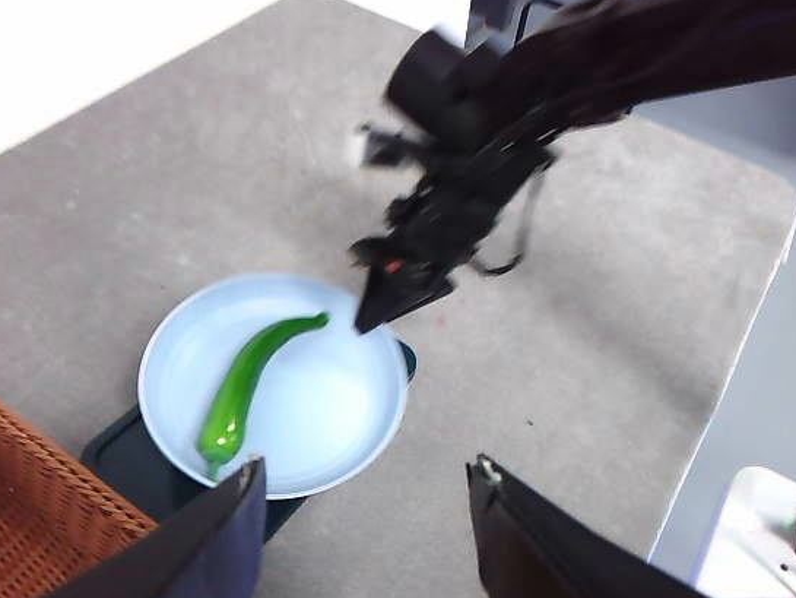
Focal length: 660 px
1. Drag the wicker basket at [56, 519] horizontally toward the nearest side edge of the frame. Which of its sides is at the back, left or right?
Right
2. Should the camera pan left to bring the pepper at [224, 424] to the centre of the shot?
Yes
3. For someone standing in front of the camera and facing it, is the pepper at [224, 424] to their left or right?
Right
